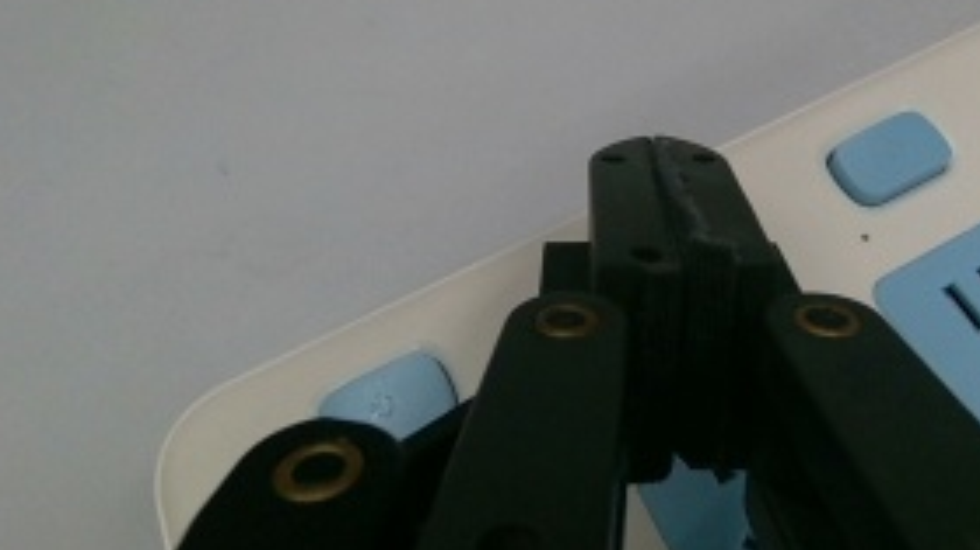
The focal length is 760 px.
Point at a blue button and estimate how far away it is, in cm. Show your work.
Position in the image: (894, 155)
Edges: (873, 129), (906, 190)
Span in the image = √((906 − 873)² + (190 − 129)²) = 69 px
Real span ≈ 1.1 cm
Distance from the camera = focal length × real span ÷ span in the image = 760 × 1.1 ÷ 69 = 12.1 cm
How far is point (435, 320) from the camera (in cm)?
11.0
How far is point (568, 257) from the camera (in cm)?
9.2
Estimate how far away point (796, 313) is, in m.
0.074
